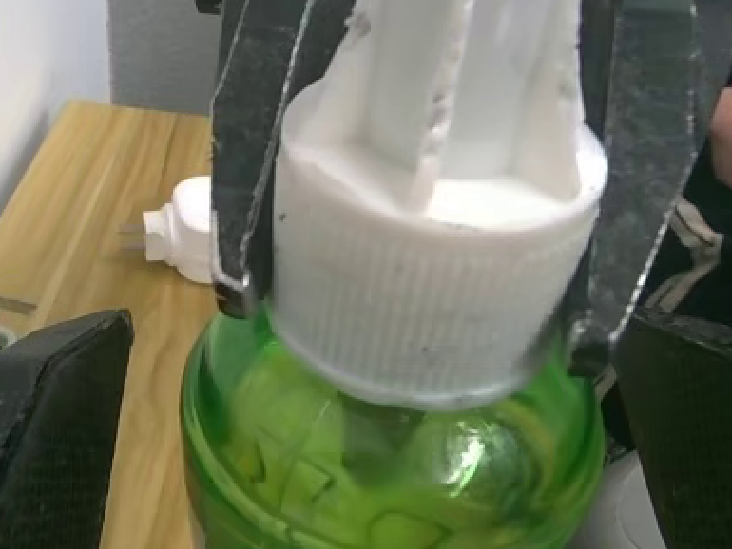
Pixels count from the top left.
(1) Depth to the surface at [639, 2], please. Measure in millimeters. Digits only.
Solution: 76
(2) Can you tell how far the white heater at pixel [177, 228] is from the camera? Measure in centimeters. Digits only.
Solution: 38.6
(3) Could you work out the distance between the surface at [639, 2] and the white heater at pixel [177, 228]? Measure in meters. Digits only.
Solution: 0.334
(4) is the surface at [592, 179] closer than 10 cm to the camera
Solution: Yes
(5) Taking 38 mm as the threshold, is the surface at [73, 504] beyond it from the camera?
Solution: Yes
